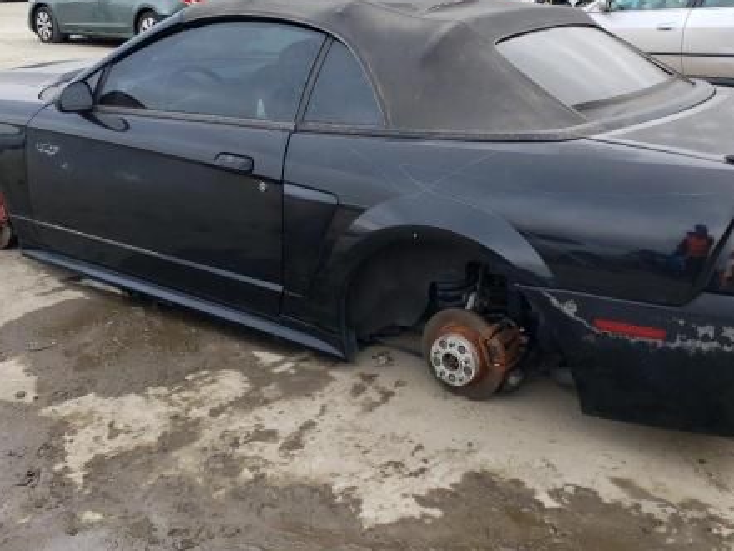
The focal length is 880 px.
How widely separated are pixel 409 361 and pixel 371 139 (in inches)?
38.3

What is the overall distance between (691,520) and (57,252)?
306 centimetres

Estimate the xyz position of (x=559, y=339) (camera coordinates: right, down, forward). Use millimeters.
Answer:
(597, 199, 2701)

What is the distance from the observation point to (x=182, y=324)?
3.92m

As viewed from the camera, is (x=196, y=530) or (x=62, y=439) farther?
(x=62, y=439)

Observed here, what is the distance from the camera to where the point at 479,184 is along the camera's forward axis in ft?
9.11

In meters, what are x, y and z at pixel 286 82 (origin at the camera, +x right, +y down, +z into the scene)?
(-0.31, -0.73, 3.32)

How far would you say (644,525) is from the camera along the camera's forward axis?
2526mm

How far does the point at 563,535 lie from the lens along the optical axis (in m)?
2.50

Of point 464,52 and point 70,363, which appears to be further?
point 70,363

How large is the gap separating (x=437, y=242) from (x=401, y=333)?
84 centimetres

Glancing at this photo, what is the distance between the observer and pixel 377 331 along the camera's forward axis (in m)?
3.38

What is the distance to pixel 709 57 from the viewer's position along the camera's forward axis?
8164 millimetres

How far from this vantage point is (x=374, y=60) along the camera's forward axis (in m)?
3.09

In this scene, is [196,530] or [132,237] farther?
[132,237]

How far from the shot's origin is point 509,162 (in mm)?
2760

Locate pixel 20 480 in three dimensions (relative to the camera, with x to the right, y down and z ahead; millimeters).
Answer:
(-1100, 649, 2855)

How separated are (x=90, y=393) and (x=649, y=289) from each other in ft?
6.86

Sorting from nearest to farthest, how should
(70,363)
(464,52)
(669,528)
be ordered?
(669,528) < (464,52) < (70,363)

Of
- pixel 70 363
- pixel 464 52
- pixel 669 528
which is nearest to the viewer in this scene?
pixel 669 528

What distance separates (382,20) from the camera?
3.21 m

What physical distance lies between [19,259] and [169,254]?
150 cm

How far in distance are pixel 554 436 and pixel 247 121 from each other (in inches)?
64.1
